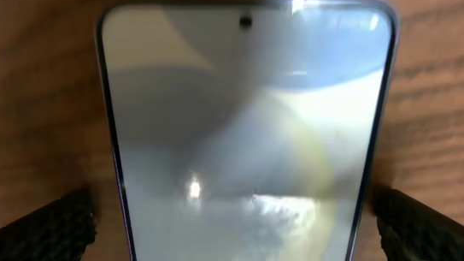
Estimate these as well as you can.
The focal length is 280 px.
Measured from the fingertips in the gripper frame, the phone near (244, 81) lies 0.6 cm right, 4.6 cm up and 0.2 cm back.
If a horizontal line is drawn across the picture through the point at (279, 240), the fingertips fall above it.
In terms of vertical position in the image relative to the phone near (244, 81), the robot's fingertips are further down.
